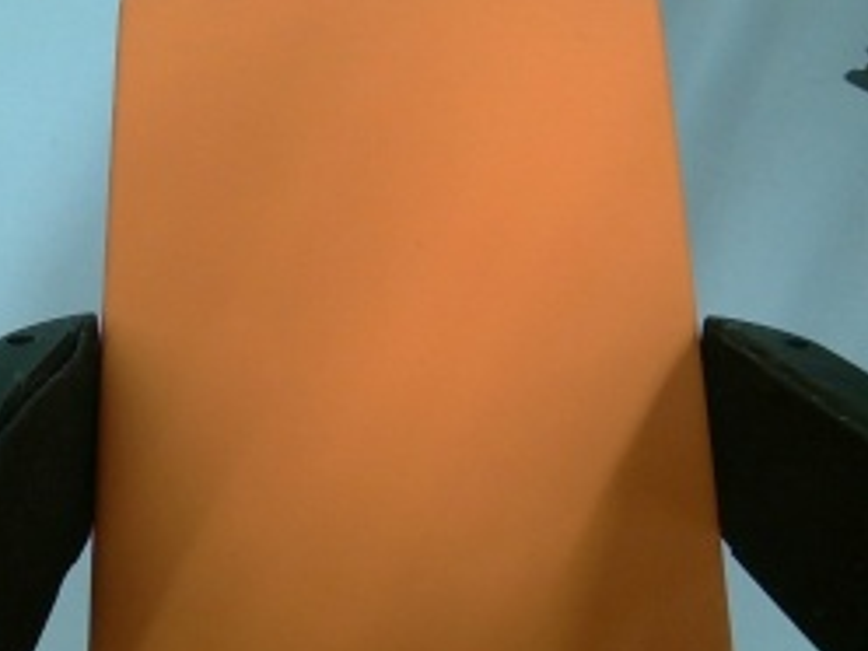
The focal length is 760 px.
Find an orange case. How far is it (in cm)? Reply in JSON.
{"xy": [407, 593], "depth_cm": 8.0}
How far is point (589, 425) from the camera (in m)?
0.084
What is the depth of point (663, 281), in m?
0.087
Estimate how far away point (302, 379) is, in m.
0.083
